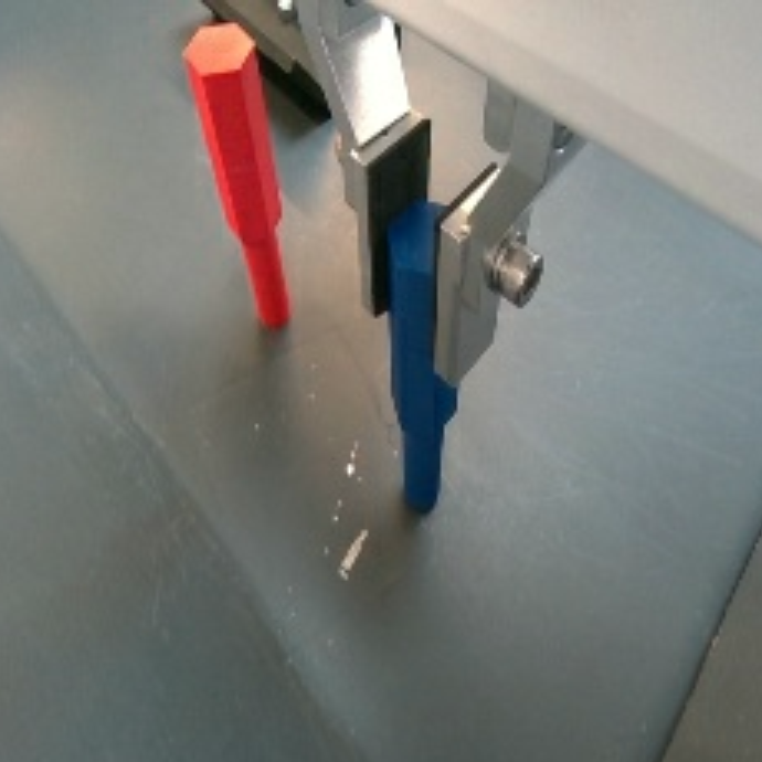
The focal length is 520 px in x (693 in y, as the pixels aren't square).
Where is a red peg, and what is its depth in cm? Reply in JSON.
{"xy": [220, 61], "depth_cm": 16.2}
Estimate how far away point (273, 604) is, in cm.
19.7
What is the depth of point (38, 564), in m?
0.154
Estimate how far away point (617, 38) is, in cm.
6.4
